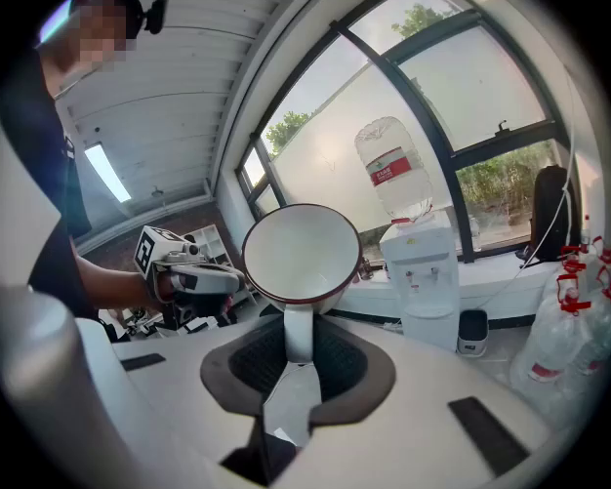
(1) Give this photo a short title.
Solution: Gripper holding a mug indoors
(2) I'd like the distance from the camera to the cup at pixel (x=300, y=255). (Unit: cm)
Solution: 10.2
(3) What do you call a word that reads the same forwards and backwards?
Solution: A word that reads the same in both directions is called a palindrome.
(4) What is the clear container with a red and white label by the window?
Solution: A large water bottle
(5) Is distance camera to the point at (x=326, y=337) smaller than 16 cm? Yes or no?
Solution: yes
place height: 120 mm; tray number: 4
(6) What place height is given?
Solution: 120 mm
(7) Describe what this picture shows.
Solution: A fisheye view shows a gripper with a white, dark-rimmed mug in front of it, with a person on the left and a water dispenser by large windows.
